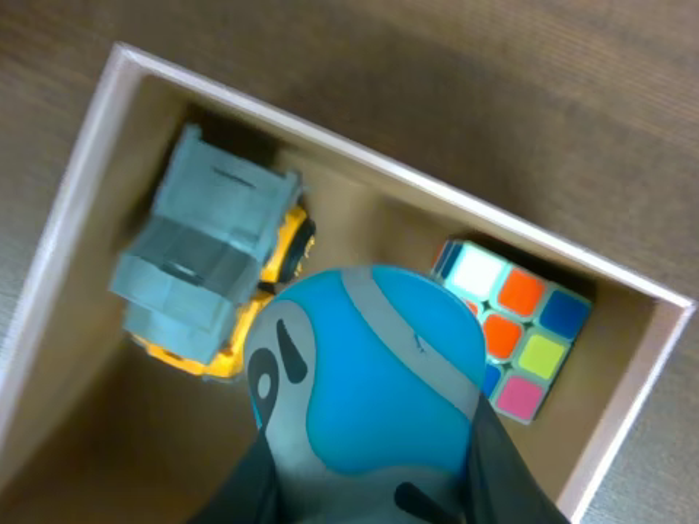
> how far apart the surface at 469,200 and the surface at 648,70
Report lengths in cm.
16.1 centimetres
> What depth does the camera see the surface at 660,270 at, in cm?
24.0 centimetres
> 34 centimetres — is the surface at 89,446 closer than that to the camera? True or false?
true
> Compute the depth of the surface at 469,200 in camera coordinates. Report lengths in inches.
5.6 inches
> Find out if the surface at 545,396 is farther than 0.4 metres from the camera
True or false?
false
